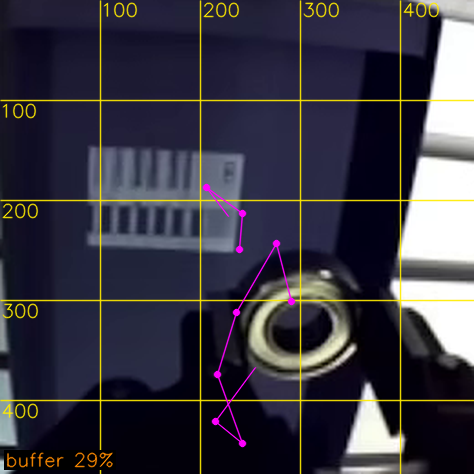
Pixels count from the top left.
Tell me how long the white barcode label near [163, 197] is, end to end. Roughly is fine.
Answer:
About 5 cm
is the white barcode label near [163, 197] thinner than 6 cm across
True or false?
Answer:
True
